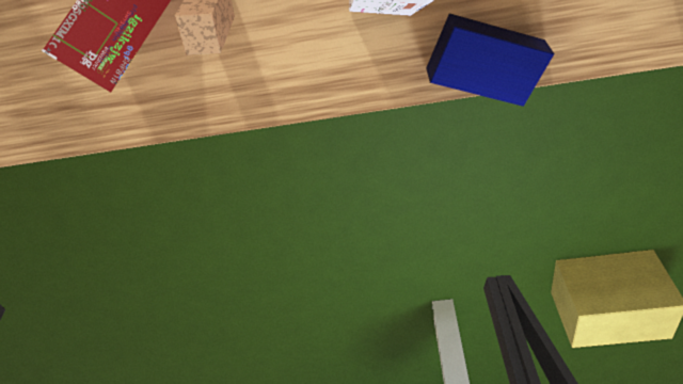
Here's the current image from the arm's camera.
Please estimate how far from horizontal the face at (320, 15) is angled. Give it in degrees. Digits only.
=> 0
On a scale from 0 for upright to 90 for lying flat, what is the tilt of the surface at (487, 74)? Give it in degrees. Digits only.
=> 90
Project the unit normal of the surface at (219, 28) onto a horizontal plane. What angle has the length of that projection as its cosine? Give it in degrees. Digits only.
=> 2
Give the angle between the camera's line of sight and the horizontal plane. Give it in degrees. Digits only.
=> 48
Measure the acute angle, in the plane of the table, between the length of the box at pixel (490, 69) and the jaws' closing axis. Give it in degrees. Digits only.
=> 16
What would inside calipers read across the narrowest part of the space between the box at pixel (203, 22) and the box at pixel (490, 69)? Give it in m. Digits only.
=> 0.171
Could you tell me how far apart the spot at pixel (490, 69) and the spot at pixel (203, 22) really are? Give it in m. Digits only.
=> 0.232
